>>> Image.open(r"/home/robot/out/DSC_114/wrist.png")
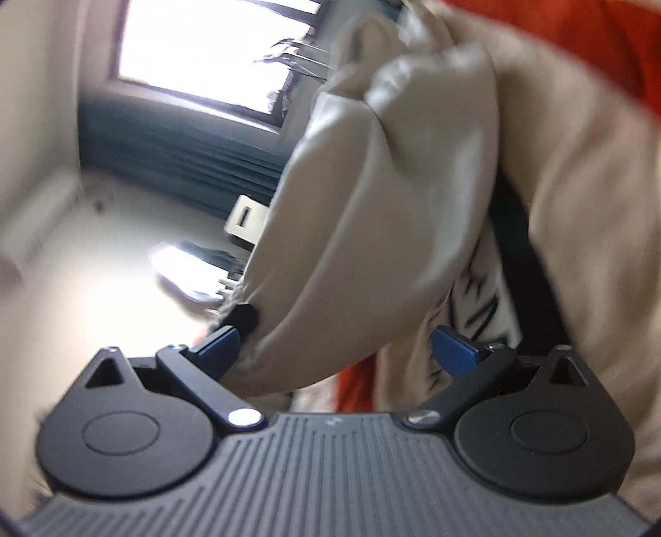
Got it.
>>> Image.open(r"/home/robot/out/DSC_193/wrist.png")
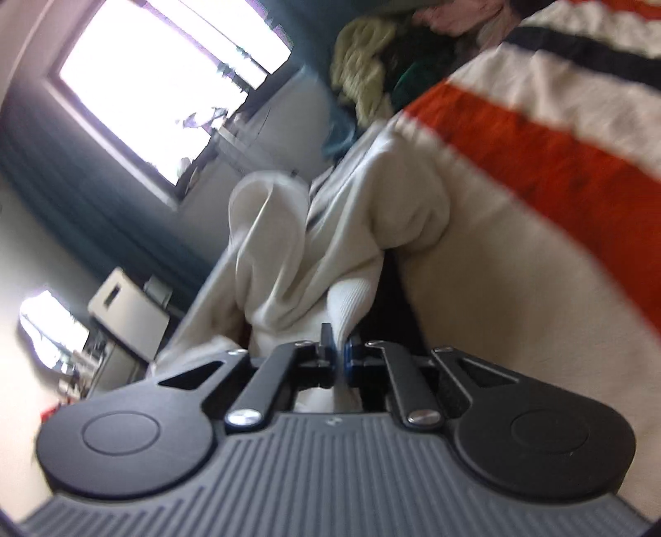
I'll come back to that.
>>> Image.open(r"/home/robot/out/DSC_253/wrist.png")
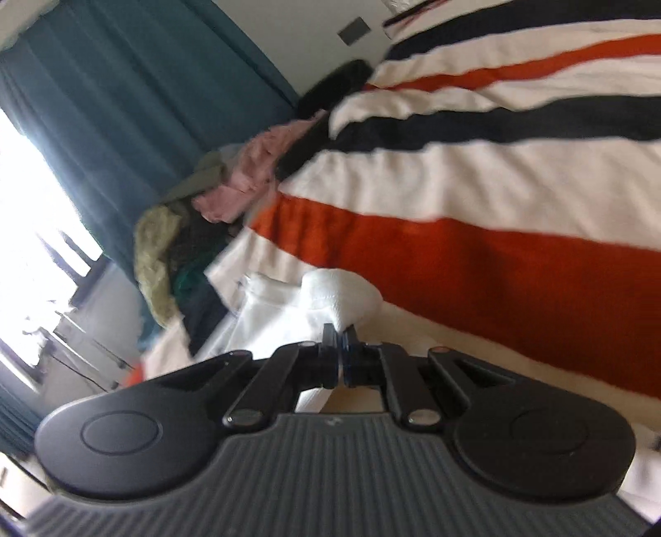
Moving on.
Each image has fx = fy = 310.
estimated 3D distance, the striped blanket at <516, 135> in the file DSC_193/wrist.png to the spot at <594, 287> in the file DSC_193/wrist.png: 0.2 meters.
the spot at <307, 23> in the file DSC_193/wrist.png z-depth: 1.1 meters.
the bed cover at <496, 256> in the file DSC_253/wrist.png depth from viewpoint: 0.2 meters.
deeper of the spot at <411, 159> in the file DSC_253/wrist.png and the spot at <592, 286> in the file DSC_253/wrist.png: The spot at <411, 159> in the file DSC_253/wrist.png.
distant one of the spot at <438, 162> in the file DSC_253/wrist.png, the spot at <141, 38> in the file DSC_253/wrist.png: The spot at <141, 38> in the file DSC_253/wrist.png.
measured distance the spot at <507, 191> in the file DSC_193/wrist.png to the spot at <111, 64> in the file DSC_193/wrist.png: 2.1 meters.
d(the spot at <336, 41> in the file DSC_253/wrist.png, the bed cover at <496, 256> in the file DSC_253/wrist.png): 1.4 meters.
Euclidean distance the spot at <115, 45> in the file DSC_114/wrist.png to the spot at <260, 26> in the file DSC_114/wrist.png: 1.1 meters.
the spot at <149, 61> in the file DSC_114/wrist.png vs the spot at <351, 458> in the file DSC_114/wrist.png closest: The spot at <351, 458> in the file DSC_114/wrist.png.
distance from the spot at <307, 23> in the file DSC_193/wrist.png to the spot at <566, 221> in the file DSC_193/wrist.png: 1.4 meters.
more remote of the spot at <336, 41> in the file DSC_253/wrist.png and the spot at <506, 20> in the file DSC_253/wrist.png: The spot at <336, 41> in the file DSC_253/wrist.png.
